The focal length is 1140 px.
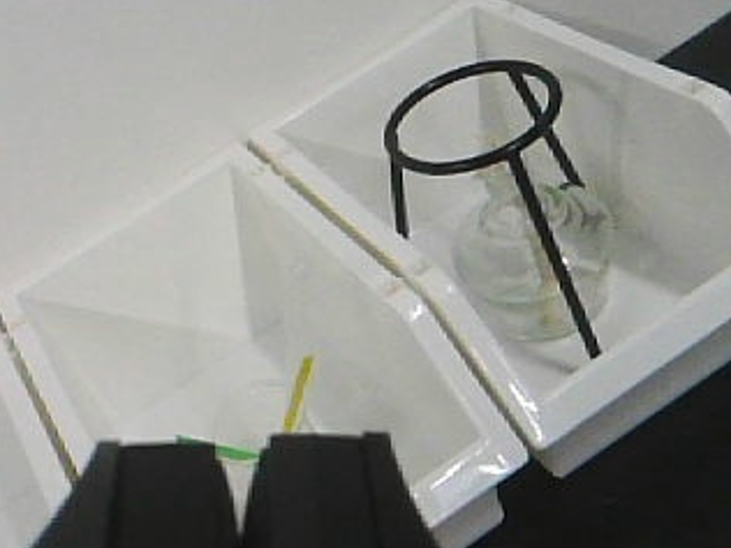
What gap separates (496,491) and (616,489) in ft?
0.17

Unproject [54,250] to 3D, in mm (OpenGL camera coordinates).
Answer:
(-163, 12, -586)

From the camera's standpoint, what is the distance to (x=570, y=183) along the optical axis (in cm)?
59.9

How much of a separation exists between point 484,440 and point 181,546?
36.5 cm

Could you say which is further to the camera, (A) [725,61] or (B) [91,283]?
(A) [725,61]

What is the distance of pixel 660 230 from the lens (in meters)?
0.58

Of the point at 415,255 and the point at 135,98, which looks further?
the point at 135,98

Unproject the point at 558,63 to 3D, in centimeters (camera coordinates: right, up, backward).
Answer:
(9.6, 10.6, -58.5)

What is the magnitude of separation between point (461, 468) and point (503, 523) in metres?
0.07

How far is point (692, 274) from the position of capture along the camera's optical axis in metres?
0.57

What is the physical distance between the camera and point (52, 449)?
475 millimetres

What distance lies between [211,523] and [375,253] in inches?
15.73

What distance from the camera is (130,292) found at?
0.60 meters

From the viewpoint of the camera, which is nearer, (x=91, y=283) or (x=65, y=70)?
(x=65, y=70)

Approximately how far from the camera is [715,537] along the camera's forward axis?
477 millimetres

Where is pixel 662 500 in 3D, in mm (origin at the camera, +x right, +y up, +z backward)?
(123, -95, -498)

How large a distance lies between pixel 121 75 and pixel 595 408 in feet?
0.91

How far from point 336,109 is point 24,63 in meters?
0.17

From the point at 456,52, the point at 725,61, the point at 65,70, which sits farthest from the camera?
the point at 725,61

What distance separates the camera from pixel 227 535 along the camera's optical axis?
106mm

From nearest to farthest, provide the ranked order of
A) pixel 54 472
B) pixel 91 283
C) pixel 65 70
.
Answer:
pixel 54 472 < pixel 65 70 < pixel 91 283

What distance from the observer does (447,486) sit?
0.46 meters

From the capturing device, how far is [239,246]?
61.8cm
